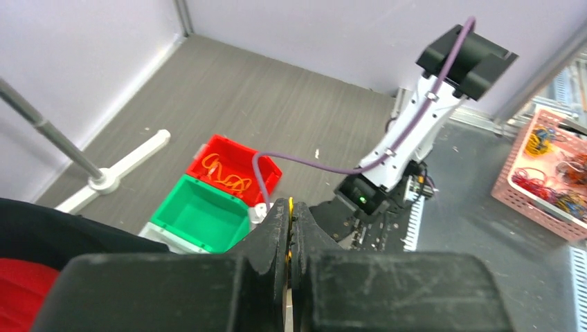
* **pixel 195,176 distance from viewpoint (centimetres):** 65.1
* **pixel 464,32 distance from viewpoint (centimetres):** 38.3
* **pixel 229,197 distance from viewpoint (centimetres):** 62.5
